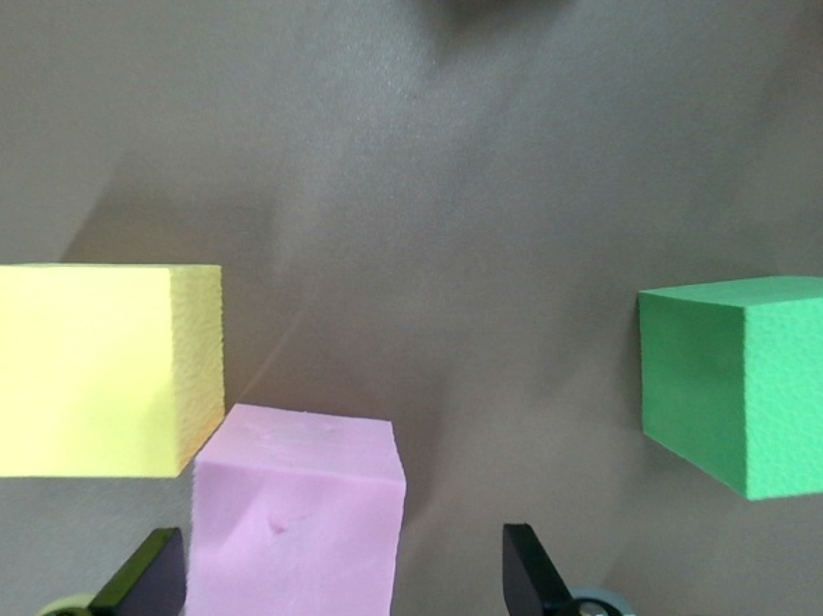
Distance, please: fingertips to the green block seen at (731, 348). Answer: 13.0 cm
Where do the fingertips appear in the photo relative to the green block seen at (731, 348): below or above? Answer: below
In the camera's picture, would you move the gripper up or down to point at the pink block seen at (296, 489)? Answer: up
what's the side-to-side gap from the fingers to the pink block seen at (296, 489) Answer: left by 1.3 cm
